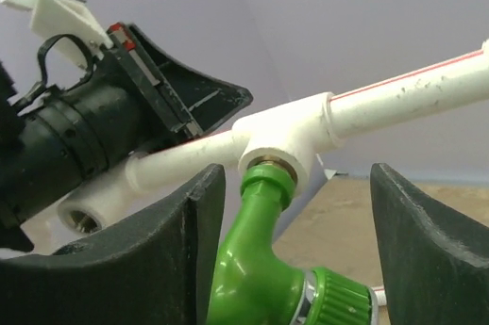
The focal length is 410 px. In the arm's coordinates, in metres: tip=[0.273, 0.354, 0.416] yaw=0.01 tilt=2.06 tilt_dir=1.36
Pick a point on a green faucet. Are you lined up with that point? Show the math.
Green faucet: pixel (315, 307)
Going straight down, the gripper lands at: (346, 274)
Offset right in the picture ≈ -0.012 m
Offset up in the picture ≈ -0.017 m
Picture right, in the arm's axes = (cos(yaw), sin(yaw)) = (cos(0.01), sin(0.01)) = (1.000, 0.010)
Picture up, in the arm's axes = (-sin(yaw), cos(yaw)) = (-0.010, 1.000)
Move = offset right × picture right + offset up × picture up = -0.012 × (1.000, 0.010) + (-0.017) × (-0.010, 1.000) = (-0.012, -0.017) m
New position = tip + move = (0.273, 0.354) + (-0.012, -0.017) = (0.261, 0.337) m
Distance to move = √((-0.012)² + (-0.017)²) = 0.021 m
Lined up (within 0.02 m)? 0.021 ≥ 0.02, so no
